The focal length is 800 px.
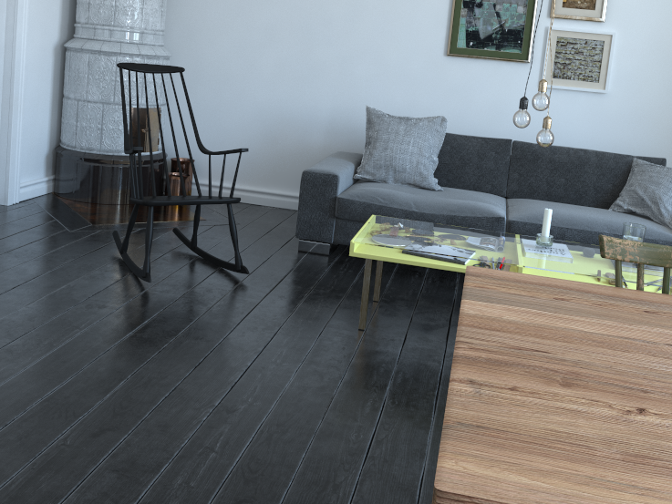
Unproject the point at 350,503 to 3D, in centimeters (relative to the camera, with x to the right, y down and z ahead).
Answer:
(4, 67, 226)

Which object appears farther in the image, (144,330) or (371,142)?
(371,142)

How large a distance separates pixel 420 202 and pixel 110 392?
2341mm

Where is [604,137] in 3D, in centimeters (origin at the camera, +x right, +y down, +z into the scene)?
(180, -77, 532)

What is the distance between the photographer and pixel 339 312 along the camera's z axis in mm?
3738

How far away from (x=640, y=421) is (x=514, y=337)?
324mm

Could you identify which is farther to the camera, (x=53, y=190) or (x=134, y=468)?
(x=53, y=190)

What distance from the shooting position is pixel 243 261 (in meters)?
4.40

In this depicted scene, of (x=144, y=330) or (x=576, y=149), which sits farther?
(x=576, y=149)

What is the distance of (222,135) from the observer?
5.84 metres

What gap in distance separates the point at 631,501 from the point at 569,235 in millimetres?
3529

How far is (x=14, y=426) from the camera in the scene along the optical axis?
2.45m

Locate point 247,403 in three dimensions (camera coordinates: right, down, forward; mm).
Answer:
(-293, 494, 2750)

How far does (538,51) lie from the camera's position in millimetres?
5269

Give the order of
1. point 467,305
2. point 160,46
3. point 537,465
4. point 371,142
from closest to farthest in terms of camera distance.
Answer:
point 537,465, point 467,305, point 371,142, point 160,46

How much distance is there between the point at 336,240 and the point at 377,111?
0.96m

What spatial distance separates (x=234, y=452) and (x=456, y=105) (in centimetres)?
359

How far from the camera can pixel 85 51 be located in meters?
5.19

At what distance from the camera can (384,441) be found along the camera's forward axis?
8.50ft

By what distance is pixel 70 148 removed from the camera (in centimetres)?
538

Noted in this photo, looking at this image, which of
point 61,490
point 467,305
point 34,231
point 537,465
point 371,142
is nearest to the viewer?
point 537,465

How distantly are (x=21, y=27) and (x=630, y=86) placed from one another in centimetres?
394

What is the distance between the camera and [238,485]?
2.27 m
